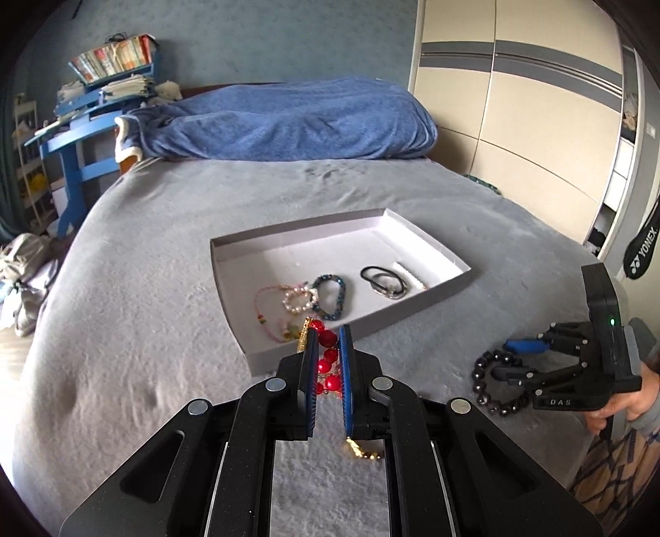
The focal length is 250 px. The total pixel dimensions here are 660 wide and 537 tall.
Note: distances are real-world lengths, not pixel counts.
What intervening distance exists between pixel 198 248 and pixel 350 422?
13.87 inches

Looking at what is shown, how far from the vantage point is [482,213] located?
590 millimetres

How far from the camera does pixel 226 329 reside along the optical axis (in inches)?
9.25

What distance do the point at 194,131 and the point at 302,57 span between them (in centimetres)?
112.4

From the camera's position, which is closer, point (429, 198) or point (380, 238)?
point (380, 238)

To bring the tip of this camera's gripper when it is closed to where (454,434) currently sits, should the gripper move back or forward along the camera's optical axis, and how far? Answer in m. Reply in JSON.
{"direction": "back", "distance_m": 0.081}

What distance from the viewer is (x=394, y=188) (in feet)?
2.140

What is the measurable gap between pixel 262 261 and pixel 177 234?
17.9 centimetres

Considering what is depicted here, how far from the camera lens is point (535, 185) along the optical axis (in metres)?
0.984

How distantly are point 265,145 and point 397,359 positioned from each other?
0.893 meters

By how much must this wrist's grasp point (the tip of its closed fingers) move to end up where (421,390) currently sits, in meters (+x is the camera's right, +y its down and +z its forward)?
(0.081, 0.069, 0.067)

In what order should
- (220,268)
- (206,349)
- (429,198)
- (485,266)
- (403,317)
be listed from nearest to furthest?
(206,349), (403,317), (220,268), (485,266), (429,198)

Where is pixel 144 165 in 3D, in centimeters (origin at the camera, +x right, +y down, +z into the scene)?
(-61.6, -35.8, 61.9)

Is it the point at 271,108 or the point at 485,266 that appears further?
the point at 271,108

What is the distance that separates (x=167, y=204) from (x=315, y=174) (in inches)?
15.82

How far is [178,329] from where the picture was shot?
0.735ft

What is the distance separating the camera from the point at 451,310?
0.930 ft

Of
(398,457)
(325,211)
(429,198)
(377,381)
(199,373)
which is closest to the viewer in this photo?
(398,457)

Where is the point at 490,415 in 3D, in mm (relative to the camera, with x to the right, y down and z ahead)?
(147, 130, 171)

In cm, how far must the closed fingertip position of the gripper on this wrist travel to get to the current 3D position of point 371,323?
11.0

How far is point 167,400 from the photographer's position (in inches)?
6.41

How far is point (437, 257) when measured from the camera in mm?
347

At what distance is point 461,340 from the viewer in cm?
24.7

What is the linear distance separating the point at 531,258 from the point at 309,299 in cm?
48.5

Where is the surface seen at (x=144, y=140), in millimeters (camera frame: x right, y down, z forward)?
(-670, -480, 642)

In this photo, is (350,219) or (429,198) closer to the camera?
(350,219)

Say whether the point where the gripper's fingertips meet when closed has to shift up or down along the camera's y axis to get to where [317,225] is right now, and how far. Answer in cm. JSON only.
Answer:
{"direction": "up", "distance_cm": 10.5}
